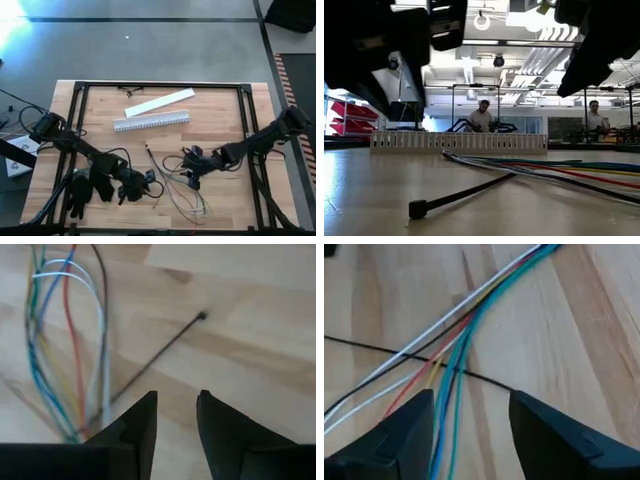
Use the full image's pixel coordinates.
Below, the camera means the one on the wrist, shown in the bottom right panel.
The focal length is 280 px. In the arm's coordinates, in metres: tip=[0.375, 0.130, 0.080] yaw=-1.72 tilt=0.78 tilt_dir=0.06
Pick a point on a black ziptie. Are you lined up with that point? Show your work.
Black ziptie: pixel (379, 347)
Spot straight below the gripper: (490, 432)
Offset right in the picture ≈ -0.086 m
Offset up in the picture ≈ 0.068 m
Picture right, in the arm's axes = (cos(yaw), sin(yaw)) = (cos(-1.72), sin(-1.72)) = (-0.149, -0.989)
Picture up, in the arm's axes = (-sin(yaw), cos(yaw)) = (0.989, -0.149)
Move = offset right × picture right + offset up × picture up = -0.086 × (-0.149, -0.989) + 0.068 × (0.989, -0.149) = (0.080, 0.075) m
New position = tip + move = (0.375, 0.130) + (0.080, 0.075) = (0.455, 0.205) m
Length of the move = √(0.080² + 0.075²) = 0.110 m
Lined up (within 0.02 m)? 0.110 ≥ 0.02, so no
